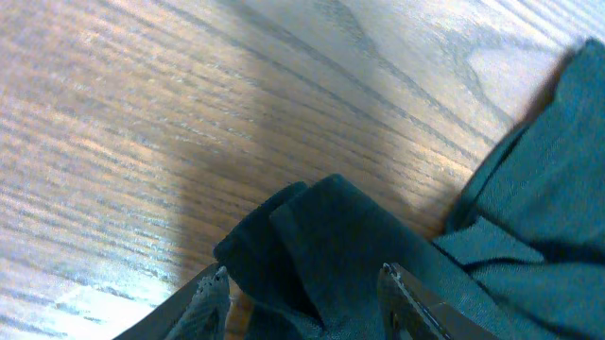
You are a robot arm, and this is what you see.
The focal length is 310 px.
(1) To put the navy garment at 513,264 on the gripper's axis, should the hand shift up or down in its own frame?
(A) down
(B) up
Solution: A
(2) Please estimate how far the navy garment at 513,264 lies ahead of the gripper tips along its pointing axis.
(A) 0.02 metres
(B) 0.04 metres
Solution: B
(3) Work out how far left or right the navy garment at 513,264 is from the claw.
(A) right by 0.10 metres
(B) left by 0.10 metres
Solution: A
